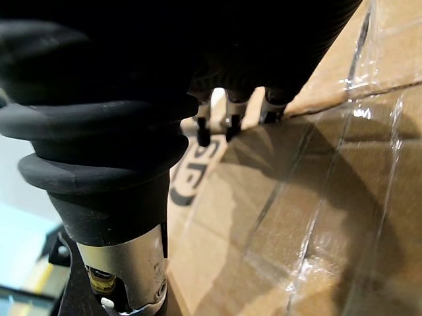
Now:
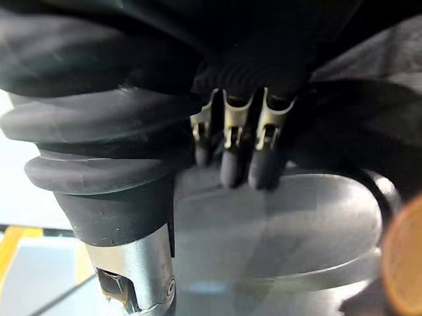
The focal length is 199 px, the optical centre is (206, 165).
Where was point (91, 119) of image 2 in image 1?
moved
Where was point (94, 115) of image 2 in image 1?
moved
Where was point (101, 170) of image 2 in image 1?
moved
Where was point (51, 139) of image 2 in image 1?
on the gripper
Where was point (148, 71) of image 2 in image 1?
on the gripper
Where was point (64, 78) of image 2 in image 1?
on the gripper
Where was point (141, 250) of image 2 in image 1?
moved
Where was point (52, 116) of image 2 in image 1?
moved
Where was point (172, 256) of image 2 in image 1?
on the gripper
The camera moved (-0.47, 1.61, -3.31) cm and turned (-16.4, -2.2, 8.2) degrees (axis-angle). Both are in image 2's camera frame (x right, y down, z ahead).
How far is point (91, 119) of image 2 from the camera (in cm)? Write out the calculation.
Same point in image 1: it moved, so can't triangulate
Estimated depth ≈ 4.7 cm
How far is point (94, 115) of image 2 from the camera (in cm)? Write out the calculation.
Same point in image 1: it moved, so can't triangulate
Estimated depth ≈ 4.7 cm
